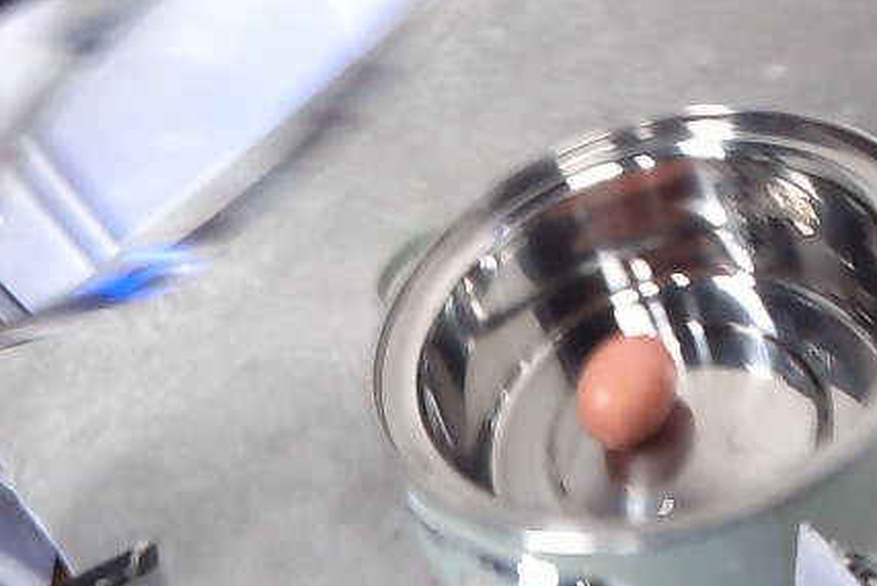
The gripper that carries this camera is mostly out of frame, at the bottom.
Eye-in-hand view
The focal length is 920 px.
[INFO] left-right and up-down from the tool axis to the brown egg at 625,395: 6 cm to the right, 8 cm down
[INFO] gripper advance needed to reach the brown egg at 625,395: 26 cm
